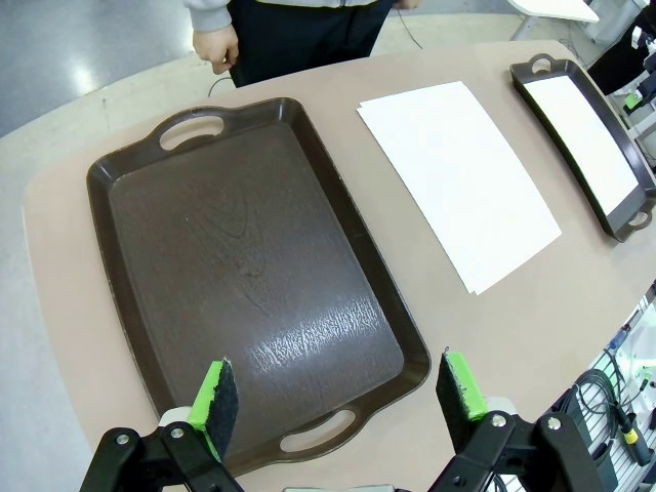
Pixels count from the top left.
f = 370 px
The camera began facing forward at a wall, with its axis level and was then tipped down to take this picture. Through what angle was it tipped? about 69°
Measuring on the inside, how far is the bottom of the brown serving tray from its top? about 2.1 cm
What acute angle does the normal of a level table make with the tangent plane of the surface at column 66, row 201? about 90°
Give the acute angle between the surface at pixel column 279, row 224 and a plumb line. about 90°
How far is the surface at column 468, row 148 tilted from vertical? about 90°
